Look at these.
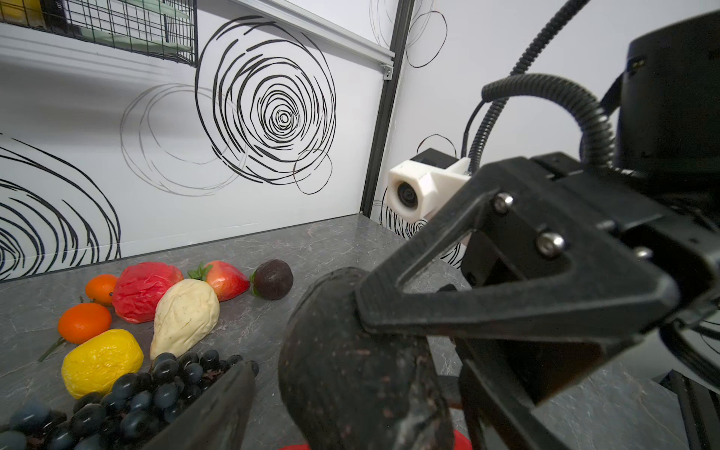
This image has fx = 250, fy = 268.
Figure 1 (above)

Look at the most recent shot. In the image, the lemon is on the left.
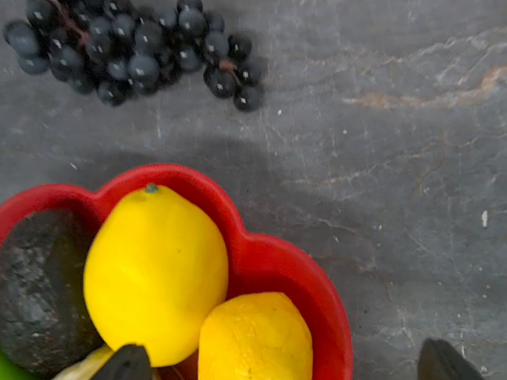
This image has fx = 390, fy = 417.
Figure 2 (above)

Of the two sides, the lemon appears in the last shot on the left.
